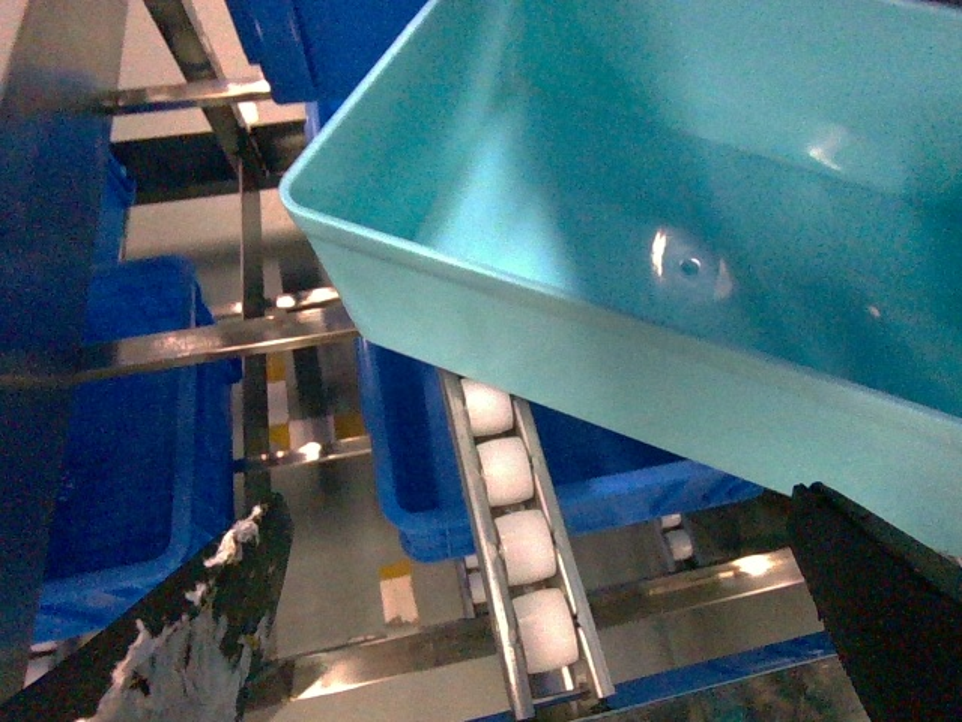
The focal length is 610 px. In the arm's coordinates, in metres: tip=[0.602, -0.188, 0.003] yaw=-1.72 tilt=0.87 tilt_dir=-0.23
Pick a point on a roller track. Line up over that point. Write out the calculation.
Roller track: pixel (519, 558)
Going straight down, the gripper lands at: (490, 552)
Error right in the image ≈ 0.013 m
Error up in the image ≈ -0.003 m
Image right, in the arm's axes = (cos(yaw), sin(yaw)) = (cos(-1.72), sin(-1.72)) = (-0.149, -0.989)
Image up, in the arm's axes = (-sin(yaw), cos(yaw)) = (0.989, -0.149)
Move = error right · image right + error up · image up = 0.013 · (-0.149, -0.989) + (-0.003) · (0.989, -0.149) = (-0.005, -0.012) m
Goal = tip + move = (0.602, -0.188) + (-0.005, -0.012) = (0.597, -0.200) m
Length of the move = √((-0.005)² + (-0.012)²) = 0.013 m
Lined up already (within 0.02 m)? 0.013 < 0.02, so yes
